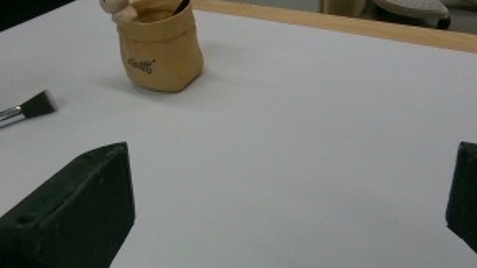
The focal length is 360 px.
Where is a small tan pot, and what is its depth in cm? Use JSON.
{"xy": [160, 48], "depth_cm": 33.9}
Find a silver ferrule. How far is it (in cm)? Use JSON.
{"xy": [10, 115], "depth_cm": 34.9}
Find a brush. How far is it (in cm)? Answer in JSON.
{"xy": [38, 106], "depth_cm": 35.6}
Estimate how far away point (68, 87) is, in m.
0.399
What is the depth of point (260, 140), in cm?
30.2
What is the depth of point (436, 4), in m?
1.752
